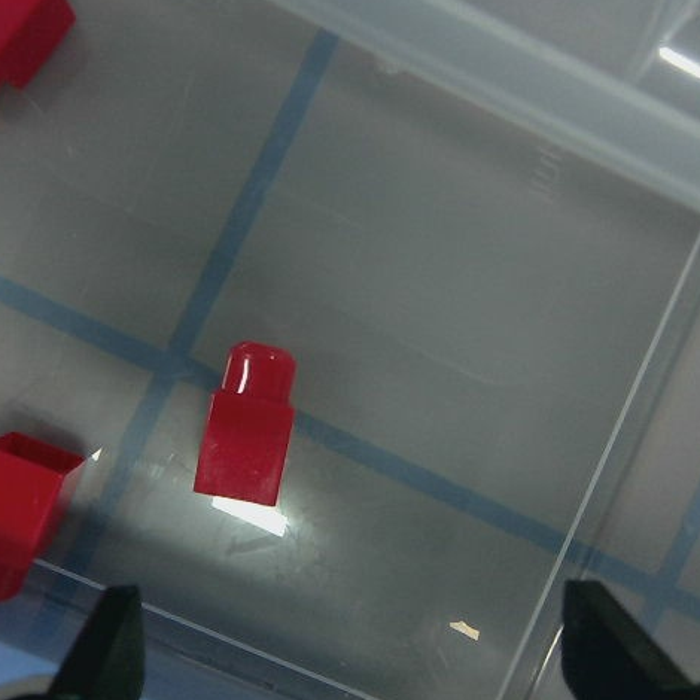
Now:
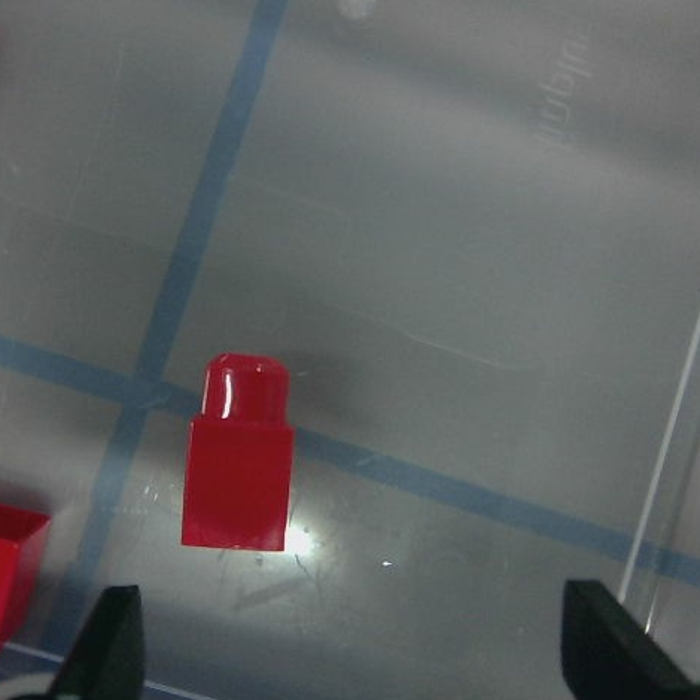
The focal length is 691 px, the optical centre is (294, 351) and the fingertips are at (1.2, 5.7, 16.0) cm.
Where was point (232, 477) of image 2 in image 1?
[241, 443]
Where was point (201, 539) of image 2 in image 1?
[210, 489]
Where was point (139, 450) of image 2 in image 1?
[163, 412]
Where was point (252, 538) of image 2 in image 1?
[251, 493]
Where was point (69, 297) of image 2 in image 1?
[121, 278]
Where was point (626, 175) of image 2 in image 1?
[600, 230]
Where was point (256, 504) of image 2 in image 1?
[258, 466]
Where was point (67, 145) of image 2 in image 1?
[136, 150]
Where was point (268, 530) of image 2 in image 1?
[265, 489]
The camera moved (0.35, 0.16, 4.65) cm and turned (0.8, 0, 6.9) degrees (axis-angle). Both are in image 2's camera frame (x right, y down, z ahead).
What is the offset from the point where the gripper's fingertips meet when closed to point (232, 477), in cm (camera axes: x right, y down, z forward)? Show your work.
In image 1: (241, 443)
Lens distortion: small
With the camera's turn undone = (241, 443) rotated by (-0.8, 0, -6.9) degrees = (253, 459)
Parallax in x = 253 - 232 = 21 px
Pixels from centre = 253 - 294 = -41 px
Depth = (focal length · move right - pixels from centre · move ahead) / parallax = (691 · 0.35 - (-41) · 4.65) / 21 = (241.85 - (-190.65)) / 21 = 432.5 / 21 = 20.6 cm
Right of the camera = (x - centre x) · depth / focal length = (232 - 294) · 20.6 / 691 = -1.8 cm
Down from the camera = (y - centre y) · depth / focal length = (477 - 351) · 20.6 / 691 = 3.8 cm
From the fingertips = (right, down, depth) - fingertips = (-1.8, 3.8, 20.6) - (1.2, 5.7, 16.0) = (-3.0, -1.9, 4.6) cm
If I closed now, would that point be between the fingertips? no
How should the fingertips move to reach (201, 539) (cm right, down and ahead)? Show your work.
In image 1: (210, 489)
Lens distortion: small
With the camera's turn undone = (210, 489) rotated by (-0.8, 0, -6.9) degrees = (228, 508)
Parallax in y = 508 - 539 = -31 px
Pixels from centre = 508 - 351 = 157 px
Depth = (focal length · move down - pixels from centre · move ahead) / parallax = (691 · 0.16 - 157 · 4.65) / (-31) = (110.56 - 730.05) / (-31) = -619.49 / (-31) = 20.0 cm
Right of the camera = (x - centre x) · depth / focal length = (201 - 294) · 20.0 / 691 = -2.7 cm
Down from the camera = (y - centre y) · depth / focal length = (539 - 351) · 20.0 / 691 = 5.4 cm
From the fingertips = (right, down, depth) - fingertips = (-2.7, 5.4, 20.0) - (1.2, 5.7, 16.0) = (-3.9, -0.3, 4.0) cm
If I closed now, would that point be between the fingertips? no
